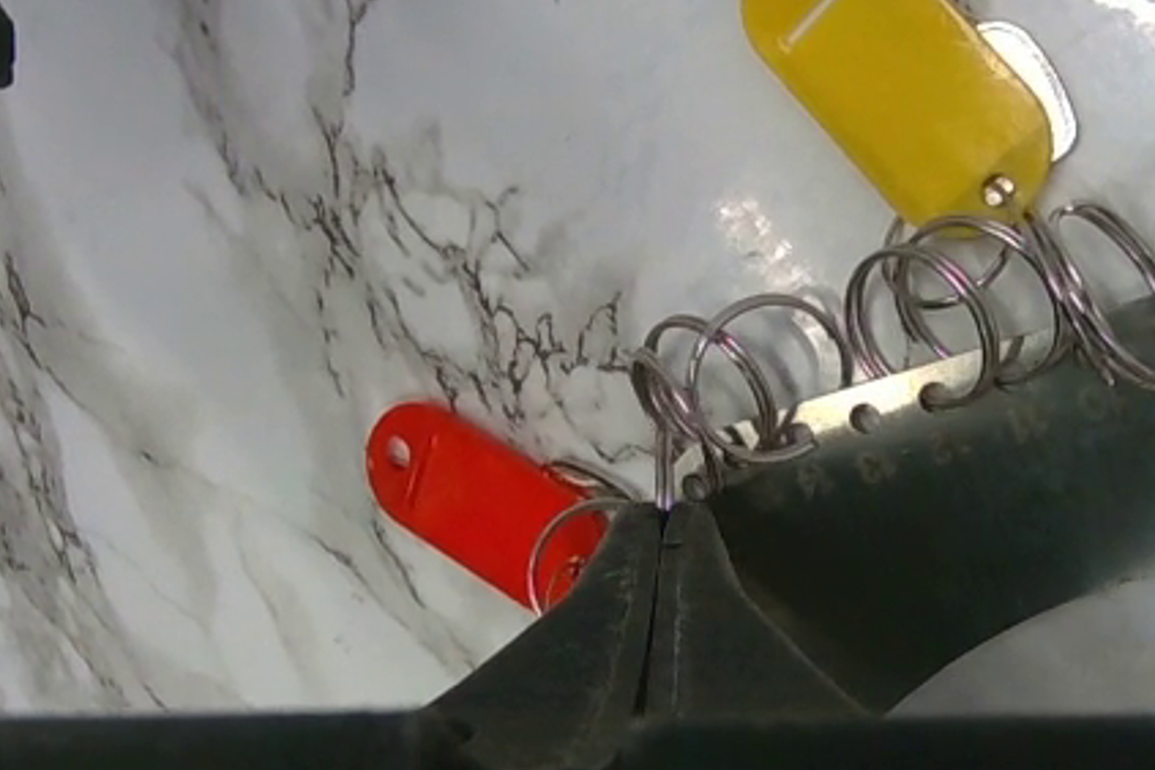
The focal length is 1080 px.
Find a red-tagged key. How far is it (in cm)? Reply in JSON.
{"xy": [457, 503], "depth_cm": 17.7}
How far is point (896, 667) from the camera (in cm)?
15.0
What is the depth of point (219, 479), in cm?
20.8
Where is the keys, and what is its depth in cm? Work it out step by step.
Pixel: (891, 66)
Edges: (827, 134), (960, 12)
Size in pixels = √((960 − 827)² + (134 − 12)²) = 180 px
True size ≈ 2.2 cm
Depth = focal length × true size ÷ size in pixels = 1080 × 2.2 ÷ 180 = 13.2 cm
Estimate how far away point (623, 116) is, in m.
0.16
